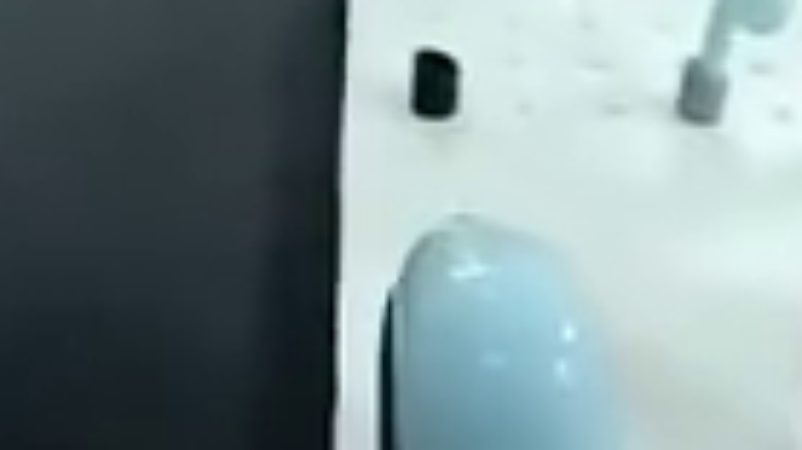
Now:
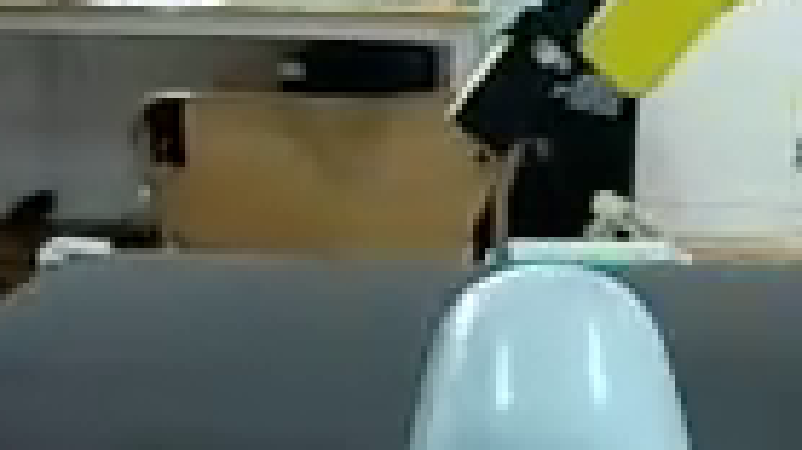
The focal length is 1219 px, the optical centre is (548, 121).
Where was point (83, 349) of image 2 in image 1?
out of view
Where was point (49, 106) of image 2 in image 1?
out of view
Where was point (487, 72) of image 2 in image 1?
out of view
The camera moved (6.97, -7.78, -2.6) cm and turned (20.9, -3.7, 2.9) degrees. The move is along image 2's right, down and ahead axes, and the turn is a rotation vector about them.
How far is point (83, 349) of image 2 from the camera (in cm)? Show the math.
In image 1: out of view, so can't triangulate
Depth by eye ≈ 57.5 cm
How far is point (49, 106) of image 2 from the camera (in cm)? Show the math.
In image 1: out of view, so can't triangulate
Depth by eye ≈ 275.3 cm
